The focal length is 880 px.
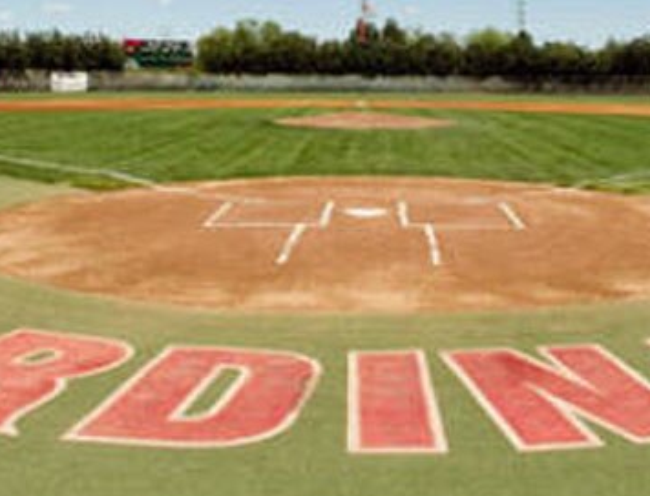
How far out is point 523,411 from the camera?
741 centimetres

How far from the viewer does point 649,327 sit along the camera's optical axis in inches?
384

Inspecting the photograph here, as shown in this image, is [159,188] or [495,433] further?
[159,188]

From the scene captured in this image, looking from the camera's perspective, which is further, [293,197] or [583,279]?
[293,197]

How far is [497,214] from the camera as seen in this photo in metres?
17.0

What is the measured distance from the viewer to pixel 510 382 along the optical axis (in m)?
8.15

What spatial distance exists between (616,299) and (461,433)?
4806 millimetres

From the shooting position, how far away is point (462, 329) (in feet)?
32.2

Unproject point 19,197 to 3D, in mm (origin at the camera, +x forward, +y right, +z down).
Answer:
(19169, -6553, -1113)

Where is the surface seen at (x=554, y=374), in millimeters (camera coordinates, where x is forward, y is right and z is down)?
(8301, 2146, 1171)

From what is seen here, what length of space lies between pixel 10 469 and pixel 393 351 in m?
3.99

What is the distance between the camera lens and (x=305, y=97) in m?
78.7

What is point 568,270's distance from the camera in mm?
12509

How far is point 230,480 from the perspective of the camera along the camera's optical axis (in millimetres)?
6156

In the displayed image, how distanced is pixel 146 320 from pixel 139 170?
14.2 meters

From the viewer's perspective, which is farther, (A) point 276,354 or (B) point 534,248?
(B) point 534,248

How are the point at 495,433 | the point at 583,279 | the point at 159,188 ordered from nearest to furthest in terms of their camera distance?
the point at 495,433, the point at 583,279, the point at 159,188

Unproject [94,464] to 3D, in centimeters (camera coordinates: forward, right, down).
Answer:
(643, -161, 149)

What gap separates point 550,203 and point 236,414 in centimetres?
1260

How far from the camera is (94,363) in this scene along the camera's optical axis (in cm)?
869

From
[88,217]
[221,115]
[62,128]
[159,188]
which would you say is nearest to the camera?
[88,217]

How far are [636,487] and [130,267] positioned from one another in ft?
27.8

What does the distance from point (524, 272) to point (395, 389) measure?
5024 mm
